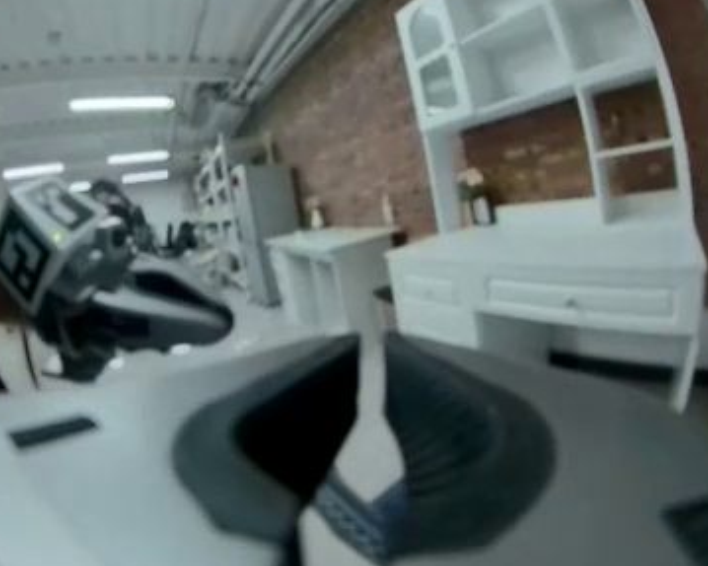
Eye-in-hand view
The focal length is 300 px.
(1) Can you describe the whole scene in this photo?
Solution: A gripper with dark fingers holds a pale object with a blue patterned section above a light surface, while another robotic gripper with black-and-white square markers is visible on the left. Behind them, white furniture including a desk with shelves stands along a wall. Strip lights hang from the ceiling of the large room.
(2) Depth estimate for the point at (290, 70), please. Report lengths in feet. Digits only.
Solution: 8.3
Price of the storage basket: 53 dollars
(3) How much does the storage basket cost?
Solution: 53 dollars
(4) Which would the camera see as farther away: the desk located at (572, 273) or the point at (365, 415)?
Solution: point at (365, 415)
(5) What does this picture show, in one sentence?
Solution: A close-up view from a robot's gripper holding a pale object, with a second gripper to the left and white furniture in the background.
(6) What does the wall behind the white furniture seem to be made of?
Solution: Reddish-brown brick
